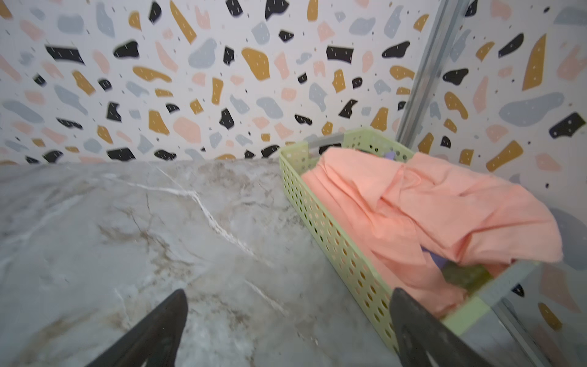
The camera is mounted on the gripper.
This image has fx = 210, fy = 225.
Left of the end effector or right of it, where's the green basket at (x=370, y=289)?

right

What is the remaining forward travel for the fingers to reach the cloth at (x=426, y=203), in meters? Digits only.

0.17

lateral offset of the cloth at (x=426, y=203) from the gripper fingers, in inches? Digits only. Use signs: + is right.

+7

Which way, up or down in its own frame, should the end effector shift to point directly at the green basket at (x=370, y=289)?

down

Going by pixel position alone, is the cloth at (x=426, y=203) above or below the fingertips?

above

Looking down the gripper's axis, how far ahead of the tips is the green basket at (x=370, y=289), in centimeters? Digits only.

8

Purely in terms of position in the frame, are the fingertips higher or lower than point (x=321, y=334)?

higher

